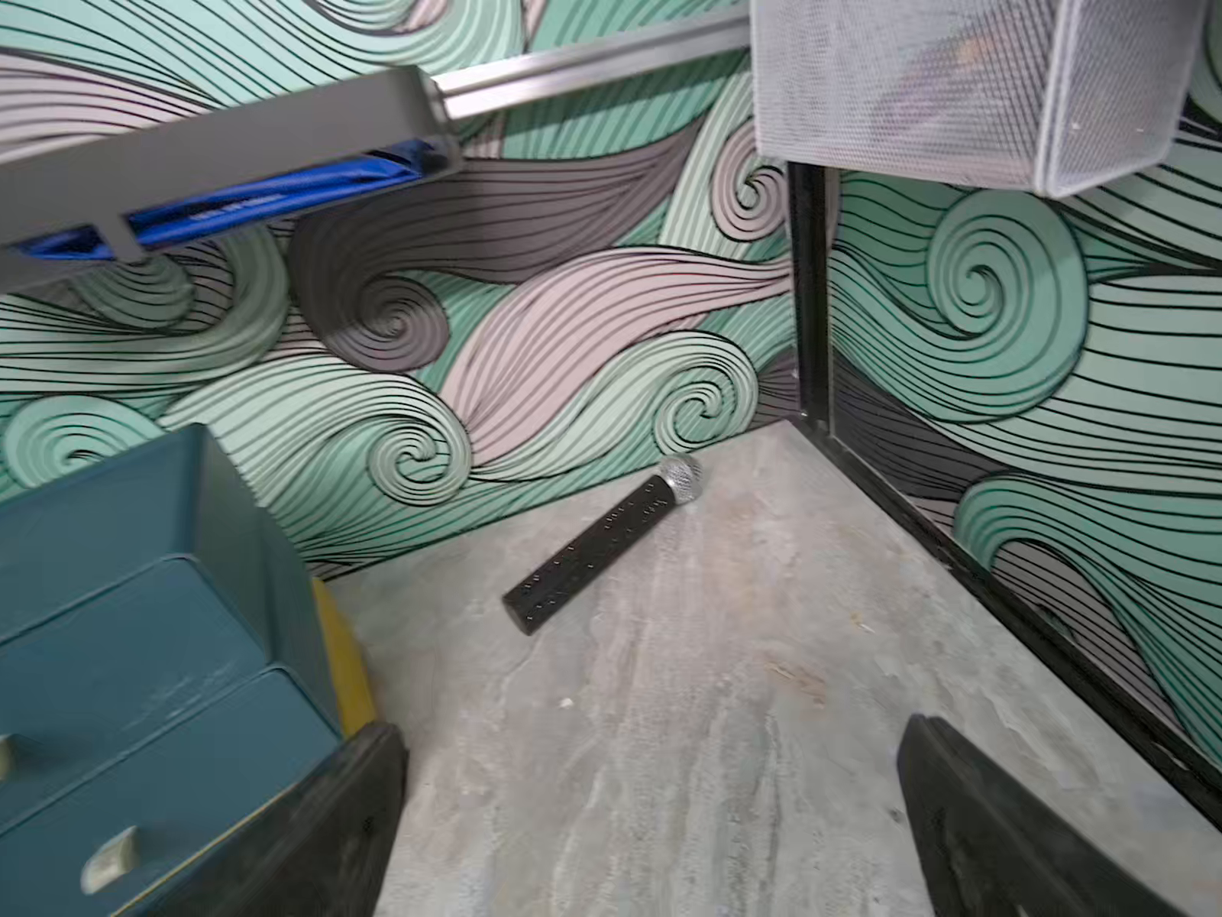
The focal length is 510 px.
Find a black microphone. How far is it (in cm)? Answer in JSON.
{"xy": [596, 549], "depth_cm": 47.9}
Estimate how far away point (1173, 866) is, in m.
0.247
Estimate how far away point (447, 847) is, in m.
0.320
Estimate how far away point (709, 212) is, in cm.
55.2
